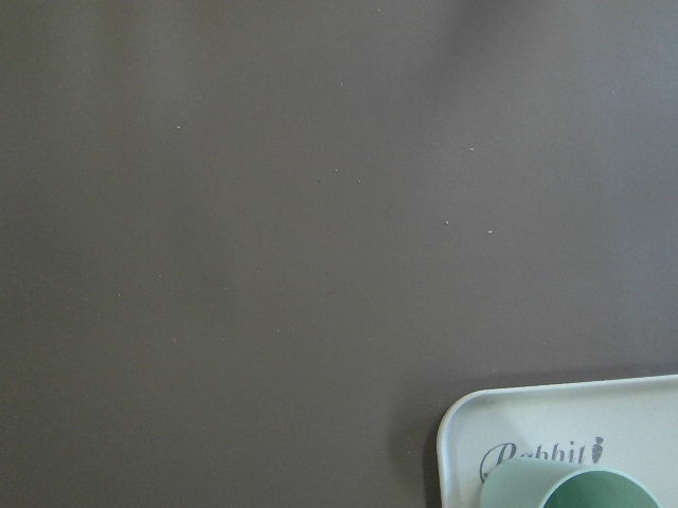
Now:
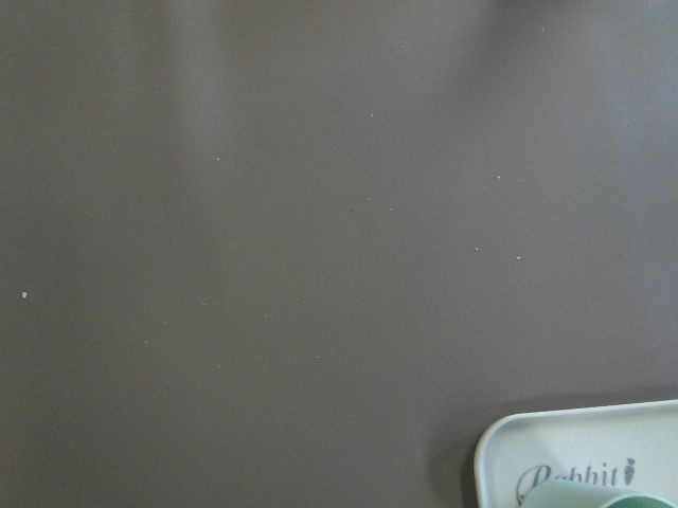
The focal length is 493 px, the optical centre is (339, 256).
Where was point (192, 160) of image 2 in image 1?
[79, 92]
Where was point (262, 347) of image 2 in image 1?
[137, 296]
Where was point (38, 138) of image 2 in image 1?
out of view
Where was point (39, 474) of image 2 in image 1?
out of view
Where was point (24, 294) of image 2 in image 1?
out of view
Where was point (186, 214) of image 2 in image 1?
[67, 149]
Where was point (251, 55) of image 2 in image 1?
out of view
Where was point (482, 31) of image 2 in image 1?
out of view
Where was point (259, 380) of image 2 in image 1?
[131, 331]
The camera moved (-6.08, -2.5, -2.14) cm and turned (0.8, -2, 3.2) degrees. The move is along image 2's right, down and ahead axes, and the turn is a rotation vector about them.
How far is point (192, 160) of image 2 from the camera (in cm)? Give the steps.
Same point in image 1: (79, 92)
Lens distortion: small
Without the rotation = (79, 92) rotated by (-0.8, 2, -3.2) degrees = (93, 116)
Disparity in x = 93 - 192 = -99 px
Pixels from centre = 93 - 339 = -246 px
Depth = (focal length * move right - pixels from centre * move ahead) / disparity = (493 * (-6.08) - (-246) * (-2.14)) / (-99) = (-2997.44 - 526.44) / (-99) = -3523.88 / (-99) = 35.6 cm
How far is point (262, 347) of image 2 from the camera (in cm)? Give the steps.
Same point in image 1: (137, 296)
Lens distortion: small
Without the rotation = (137, 296) rotated by (-0.8, 2, -3.2) degrees = (159, 313)
Disparity in x = 159 - 262 = -103 px
Pixels from centre = 159 - 339 = -180 px
Depth = (focal length * move right - pixels from centre * move ahead) / disparity = (493 * (-6.08) - (-180) * (-2.14)) / (-103) = (-2997.44 - 385.2) / (-103) = -3382.64 / (-103) = 32.8 cm
